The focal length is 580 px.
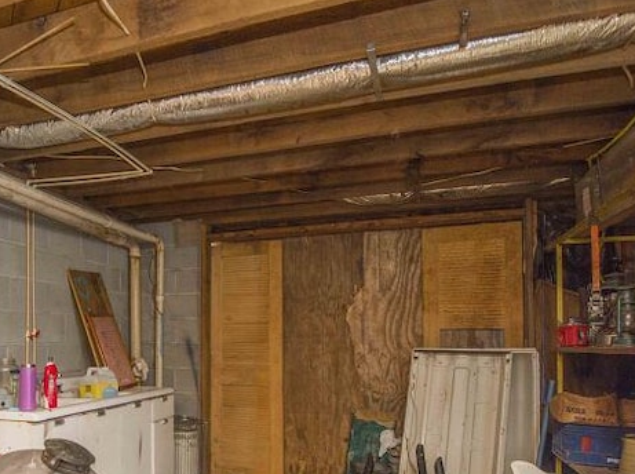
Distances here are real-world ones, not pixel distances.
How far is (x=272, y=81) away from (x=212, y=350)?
287 cm

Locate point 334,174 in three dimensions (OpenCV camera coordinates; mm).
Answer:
(98, -372, 3468)

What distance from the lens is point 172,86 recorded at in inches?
83.6

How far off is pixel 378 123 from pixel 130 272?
2.67 m

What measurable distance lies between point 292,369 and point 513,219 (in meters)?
1.88

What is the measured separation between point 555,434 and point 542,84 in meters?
1.69

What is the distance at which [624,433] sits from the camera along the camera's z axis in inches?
102

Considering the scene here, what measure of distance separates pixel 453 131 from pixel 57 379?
93.2 inches

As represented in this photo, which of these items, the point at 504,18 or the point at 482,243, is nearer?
the point at 504,18

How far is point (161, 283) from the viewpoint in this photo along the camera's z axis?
4.44 metres

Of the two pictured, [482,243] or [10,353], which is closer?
[10,353]

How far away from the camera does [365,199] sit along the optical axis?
374cm

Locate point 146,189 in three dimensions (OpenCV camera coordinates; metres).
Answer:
(-1.05, -0.29, 3.58)

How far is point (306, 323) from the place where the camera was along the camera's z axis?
14.0ft

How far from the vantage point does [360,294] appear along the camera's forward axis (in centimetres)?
417

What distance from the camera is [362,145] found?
3003mm

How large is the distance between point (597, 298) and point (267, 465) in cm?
266

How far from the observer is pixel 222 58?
6.69 ft

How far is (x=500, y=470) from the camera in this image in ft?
11.0

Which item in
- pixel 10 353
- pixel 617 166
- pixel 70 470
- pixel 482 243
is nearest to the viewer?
pixel 70 470

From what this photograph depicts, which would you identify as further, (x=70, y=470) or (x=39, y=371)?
(x=39, y=371)

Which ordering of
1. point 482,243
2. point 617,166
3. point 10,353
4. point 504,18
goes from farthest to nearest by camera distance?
point 482,243 > point 10,353 > point 617,166 > point 504,18

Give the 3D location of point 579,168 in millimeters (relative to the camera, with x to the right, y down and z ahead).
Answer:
(1451, -378, 3234)
